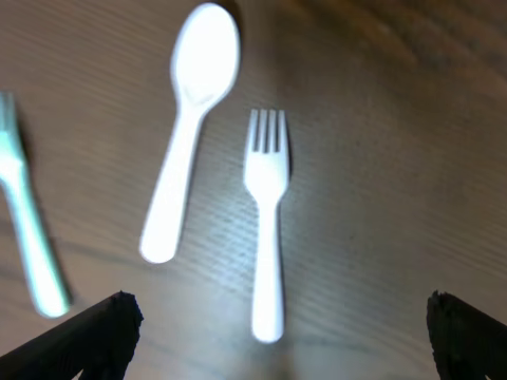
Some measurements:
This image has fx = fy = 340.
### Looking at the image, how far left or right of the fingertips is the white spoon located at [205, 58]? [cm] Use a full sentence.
The lateral move that lines the hand up with the white spoon located at [205, 58] is 3.9 cm to the left.

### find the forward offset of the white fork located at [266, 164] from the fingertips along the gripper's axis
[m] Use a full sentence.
Along the gripper's pointing direction, the white fork located at [266, 164] lies ahead of the fingertips by 0.112 m.

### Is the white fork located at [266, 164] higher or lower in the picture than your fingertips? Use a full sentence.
In the picture, the white fork located at [266, 164] appears higher than the fingertips.

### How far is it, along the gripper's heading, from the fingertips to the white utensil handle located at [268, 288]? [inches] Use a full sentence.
Depth-wise, along the approach, the white utensil handle located at [268, 288] lies in front of the fingers by 4.2 in.

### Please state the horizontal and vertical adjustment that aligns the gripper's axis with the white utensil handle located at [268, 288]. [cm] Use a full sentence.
The alignment correction needed for the white utensil handle located at [268, 288] in gripper coordinates is 0.7 cm to the left and 8.8 cm down.

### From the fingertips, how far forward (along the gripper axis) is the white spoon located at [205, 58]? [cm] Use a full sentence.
Projected onto the approach axis, the distance from the fingertips to the white spoon located at [205, 58] comes to 12.6 cm.

